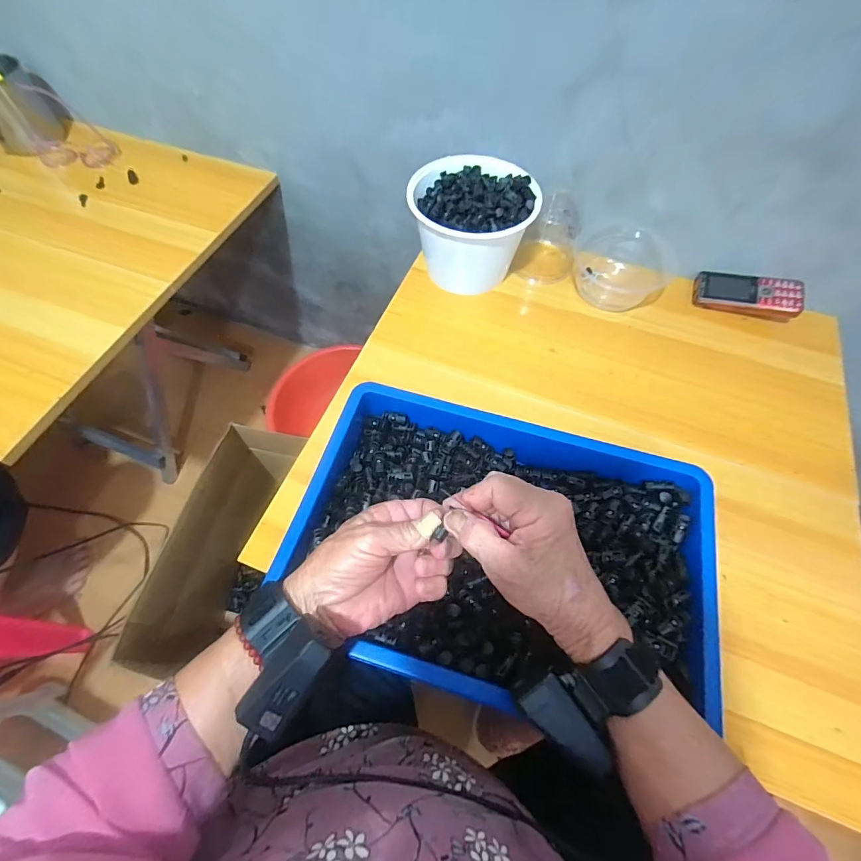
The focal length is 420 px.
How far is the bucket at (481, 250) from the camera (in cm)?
60.6
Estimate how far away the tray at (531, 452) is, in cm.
40.4
